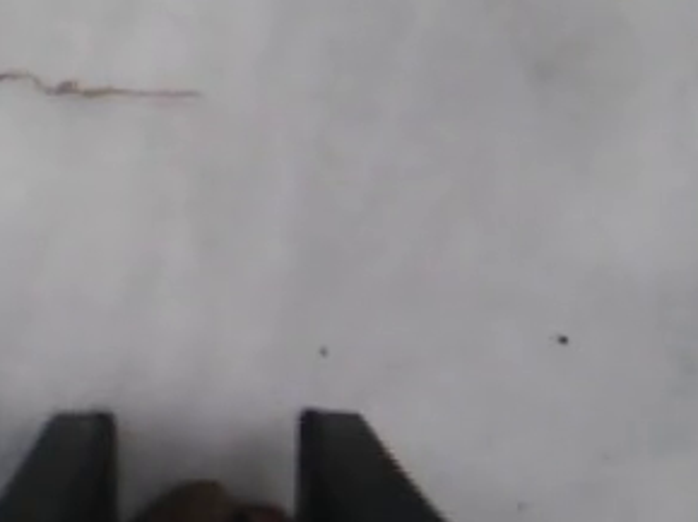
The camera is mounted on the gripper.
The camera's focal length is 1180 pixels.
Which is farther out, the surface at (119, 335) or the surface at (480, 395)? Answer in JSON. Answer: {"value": "surface at (480, 395)"}
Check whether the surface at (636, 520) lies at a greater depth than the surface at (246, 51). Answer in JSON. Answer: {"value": true}
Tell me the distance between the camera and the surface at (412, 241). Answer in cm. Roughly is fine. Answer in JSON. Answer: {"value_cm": 14}
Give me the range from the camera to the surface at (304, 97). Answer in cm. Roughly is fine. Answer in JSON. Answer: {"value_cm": 13}
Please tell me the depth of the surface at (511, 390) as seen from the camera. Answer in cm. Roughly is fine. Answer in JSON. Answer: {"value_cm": 14}
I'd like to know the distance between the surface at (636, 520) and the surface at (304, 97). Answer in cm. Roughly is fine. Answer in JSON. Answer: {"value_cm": 7}
